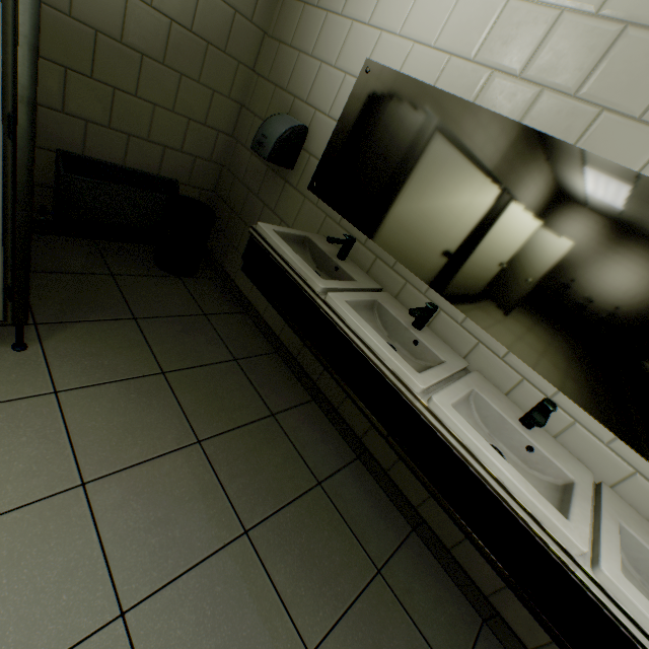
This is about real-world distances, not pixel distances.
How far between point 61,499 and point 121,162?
2.24 meters

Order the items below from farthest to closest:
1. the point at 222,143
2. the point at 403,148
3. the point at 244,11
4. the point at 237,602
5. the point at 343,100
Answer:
the point at 222,143
the point at 244,11
the point at 343,100
the point at 403,148
the point at 237,602

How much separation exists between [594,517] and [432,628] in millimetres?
963

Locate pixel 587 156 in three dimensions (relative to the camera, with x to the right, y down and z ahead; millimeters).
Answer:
(1049, -669, 1294)

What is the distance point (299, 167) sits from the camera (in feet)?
7.58

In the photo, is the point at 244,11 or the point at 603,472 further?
the point at 244,11

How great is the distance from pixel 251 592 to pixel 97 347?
1488 mm

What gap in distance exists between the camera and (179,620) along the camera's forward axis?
1.15 metres

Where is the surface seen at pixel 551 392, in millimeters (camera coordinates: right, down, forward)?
(1000, 302, 1432)

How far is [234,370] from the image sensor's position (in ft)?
7.29

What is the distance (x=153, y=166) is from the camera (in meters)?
2.54

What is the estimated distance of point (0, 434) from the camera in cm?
132

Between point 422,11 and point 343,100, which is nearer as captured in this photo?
point 422,11

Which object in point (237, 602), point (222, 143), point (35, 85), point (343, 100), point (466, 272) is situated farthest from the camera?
point (222, 143)

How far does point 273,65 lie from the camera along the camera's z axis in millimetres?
2406

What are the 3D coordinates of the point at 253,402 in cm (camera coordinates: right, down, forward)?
(-46, 50, 208)

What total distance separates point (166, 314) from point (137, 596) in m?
1.64

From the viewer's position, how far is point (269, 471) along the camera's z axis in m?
1.76

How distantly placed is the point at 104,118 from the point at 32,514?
233 centimetres

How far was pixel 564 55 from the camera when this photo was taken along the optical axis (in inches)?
51.9

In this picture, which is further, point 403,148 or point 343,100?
point 343,100

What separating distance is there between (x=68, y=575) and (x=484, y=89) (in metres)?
2.57

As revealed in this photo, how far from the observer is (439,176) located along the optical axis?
1.68m
